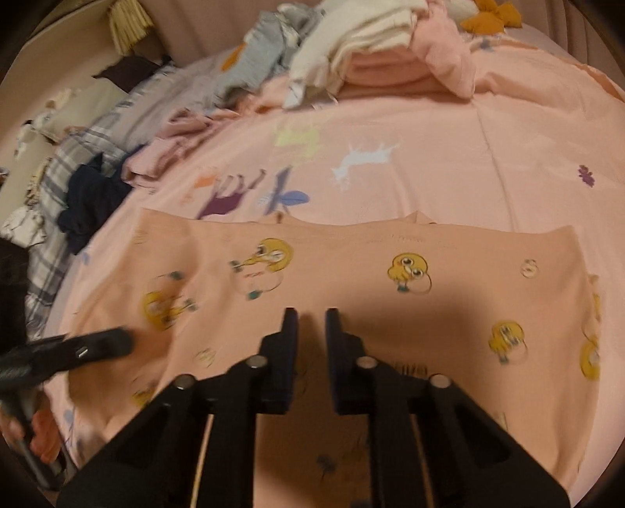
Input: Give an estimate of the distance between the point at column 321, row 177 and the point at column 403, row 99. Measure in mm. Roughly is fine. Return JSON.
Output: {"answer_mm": 177}
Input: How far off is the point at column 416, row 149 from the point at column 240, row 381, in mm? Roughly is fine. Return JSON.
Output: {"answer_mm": 224}
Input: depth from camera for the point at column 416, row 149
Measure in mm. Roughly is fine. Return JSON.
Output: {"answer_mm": 195}
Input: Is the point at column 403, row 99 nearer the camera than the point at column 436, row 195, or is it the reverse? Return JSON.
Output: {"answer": "point at column 436, row 195"}
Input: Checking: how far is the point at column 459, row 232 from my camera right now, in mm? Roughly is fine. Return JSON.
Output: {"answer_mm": 134}
